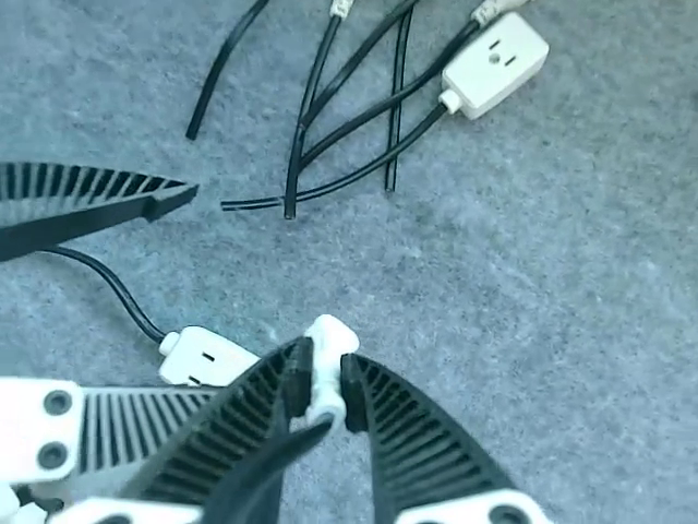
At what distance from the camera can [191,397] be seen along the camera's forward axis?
0.12 metres

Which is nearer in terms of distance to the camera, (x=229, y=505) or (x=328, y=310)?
(x=229, y=505)

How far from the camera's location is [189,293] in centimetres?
23.3

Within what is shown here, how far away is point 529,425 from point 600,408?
0.03 meters

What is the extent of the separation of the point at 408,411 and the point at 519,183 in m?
0.17

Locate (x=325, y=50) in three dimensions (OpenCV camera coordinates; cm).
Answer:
(-1.8, -10.4, 24.2)

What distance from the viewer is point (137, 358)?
231 mm

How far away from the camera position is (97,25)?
250mm

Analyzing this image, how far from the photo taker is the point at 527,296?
23.0cm

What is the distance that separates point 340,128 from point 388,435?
0.17 meters

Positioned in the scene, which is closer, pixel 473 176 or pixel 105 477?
pixel 105 477

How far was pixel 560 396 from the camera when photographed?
0.736 feet

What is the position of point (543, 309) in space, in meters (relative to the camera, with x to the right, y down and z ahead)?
(0.085, 0.022, 0.229)

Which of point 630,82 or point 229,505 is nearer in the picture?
point 229,505

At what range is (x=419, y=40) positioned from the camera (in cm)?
24.5

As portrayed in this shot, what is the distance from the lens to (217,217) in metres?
0.24

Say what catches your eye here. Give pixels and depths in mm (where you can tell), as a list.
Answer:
- white two-prong plug (326,333)
- white socket (206,355): 214 mm

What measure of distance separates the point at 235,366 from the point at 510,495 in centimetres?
15.6
